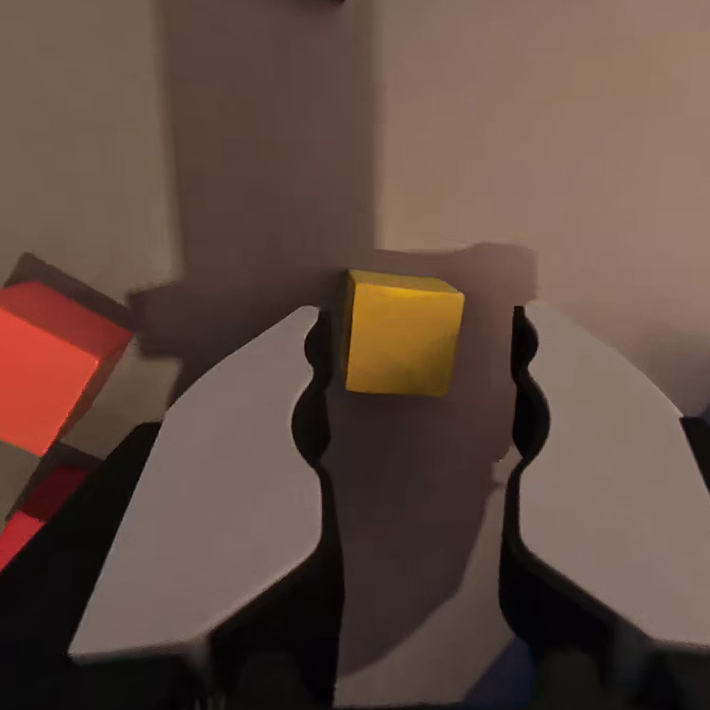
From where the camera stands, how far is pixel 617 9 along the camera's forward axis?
14.0 centimetres

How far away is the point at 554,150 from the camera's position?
0.488 ft

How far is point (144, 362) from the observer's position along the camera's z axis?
6.15 inches

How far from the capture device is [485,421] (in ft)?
0.55

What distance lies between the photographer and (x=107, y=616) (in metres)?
0.07

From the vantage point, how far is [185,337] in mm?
155

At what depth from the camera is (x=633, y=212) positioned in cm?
15.5

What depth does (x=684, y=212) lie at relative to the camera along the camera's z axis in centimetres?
15.6
